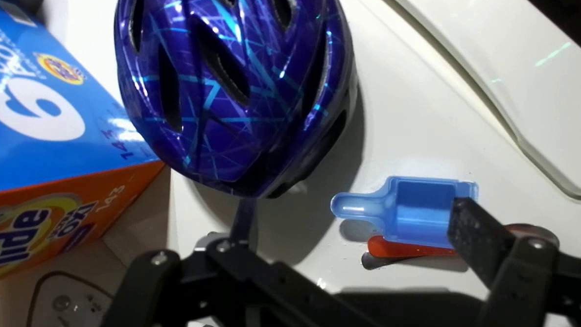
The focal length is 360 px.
Query: whats closer to the camera the spot at pixel (451, 293) or the spot at pixel (441, 60)
a. the spot at pixel (441, 60)
b. the spot at pixel (451, 293)
Result: b
Query: Measure the spot at pixel (49, 226) to the spot at pixel (449, 146), straight line.
a. 17.6 cm
b. 38.6 cm
Result: b
Query: What's the distance to the spot at pixel (202, 182) from the camera position?
a. 28.5 cm
b. 13.0 cm
c. 5.9 cm
Result: a
